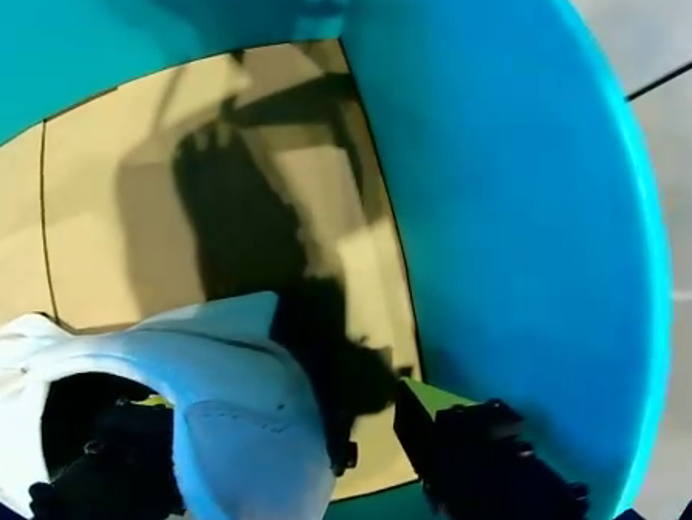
How far away from the viewer does the point at [194, 424] sit?
[A] 3.4 cm [B] 5.6 cm
Answer: [B]
What's the camera's distance to the point at [460, 386]?
[A] 8.5 cm [B] 13.3 cm [C] 21.0 cm [D] 5.4 cm
Answer: [B]
Report the point-to-point distance between the point at [327, 84] and the point at [372, 84].
[A] 3.5 cm [B] 1.6 cm [C] 5.2 cm [D] 2.3 cm
Answer: [A]
